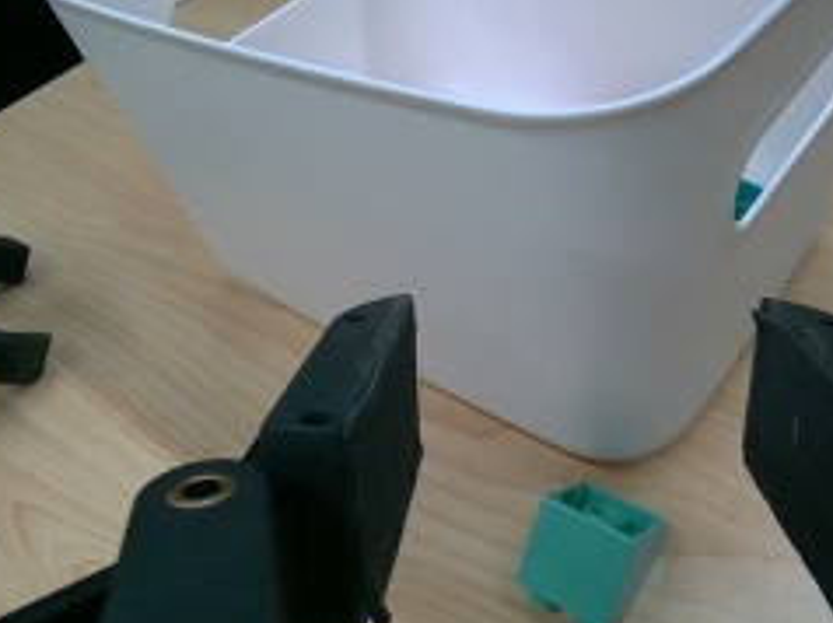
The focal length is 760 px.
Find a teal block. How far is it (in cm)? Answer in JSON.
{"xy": [593, 547], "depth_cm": 21.8}
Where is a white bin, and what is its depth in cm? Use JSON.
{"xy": [481, 131], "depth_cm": 16.0}
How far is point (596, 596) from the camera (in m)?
0.216
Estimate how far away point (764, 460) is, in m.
0.099
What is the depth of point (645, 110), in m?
0.148
